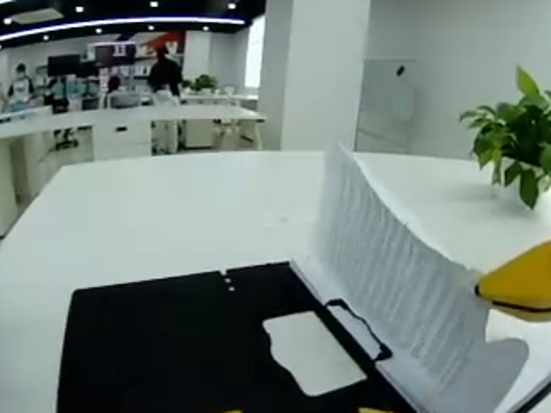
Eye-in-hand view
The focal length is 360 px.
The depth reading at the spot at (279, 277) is 0.42 m.
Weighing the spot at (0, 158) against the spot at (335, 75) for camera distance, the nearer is the spot at (0, 158).
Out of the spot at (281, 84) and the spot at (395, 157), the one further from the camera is the spot at (281, 84).
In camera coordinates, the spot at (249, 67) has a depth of 6.49 m.
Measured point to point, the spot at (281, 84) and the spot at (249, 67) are 4.01 m apart.
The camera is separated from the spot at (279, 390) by 0.26 m.
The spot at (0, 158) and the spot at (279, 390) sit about 2.73 m from each other.
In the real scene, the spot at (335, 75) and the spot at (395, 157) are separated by 1.92 m, point to point.
